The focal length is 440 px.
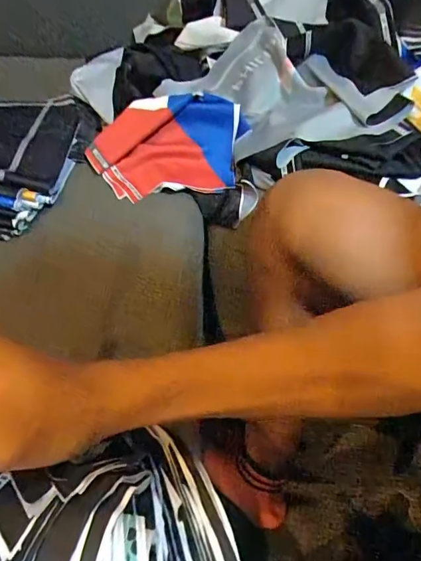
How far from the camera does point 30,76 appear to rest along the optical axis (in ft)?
2.632

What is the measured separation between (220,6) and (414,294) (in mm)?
551

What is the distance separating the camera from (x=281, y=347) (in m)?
0.246

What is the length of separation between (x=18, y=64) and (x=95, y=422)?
0.796 m

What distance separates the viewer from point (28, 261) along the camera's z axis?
0.444m

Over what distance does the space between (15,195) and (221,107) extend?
0.246 m

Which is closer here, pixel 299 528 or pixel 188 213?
pixel 188 213

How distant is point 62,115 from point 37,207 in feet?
0.463

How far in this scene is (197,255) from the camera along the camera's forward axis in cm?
49.0

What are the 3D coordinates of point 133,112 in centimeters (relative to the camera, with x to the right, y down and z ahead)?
(-9.1, -19.9, 52.1)

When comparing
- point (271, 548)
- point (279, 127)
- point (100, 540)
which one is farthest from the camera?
point (271, 548)

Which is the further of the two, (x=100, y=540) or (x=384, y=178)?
(x=384, y=178)

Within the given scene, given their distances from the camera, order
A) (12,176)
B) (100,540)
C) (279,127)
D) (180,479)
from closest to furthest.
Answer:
(100,540)
(180,479)
(12,176)
(279,127)

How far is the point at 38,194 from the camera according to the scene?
450mm

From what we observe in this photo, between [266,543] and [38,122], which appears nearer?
[38,122]

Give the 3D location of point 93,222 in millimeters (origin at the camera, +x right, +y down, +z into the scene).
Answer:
(-124, -62, 466)

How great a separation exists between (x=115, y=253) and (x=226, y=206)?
130mm

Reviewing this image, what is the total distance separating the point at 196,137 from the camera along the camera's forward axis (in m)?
0.502

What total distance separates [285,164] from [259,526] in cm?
47.7

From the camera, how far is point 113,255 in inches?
18.60

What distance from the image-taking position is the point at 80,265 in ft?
1.517

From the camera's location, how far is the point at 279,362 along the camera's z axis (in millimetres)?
244

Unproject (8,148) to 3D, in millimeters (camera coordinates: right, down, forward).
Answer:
(-219, -143, 477)
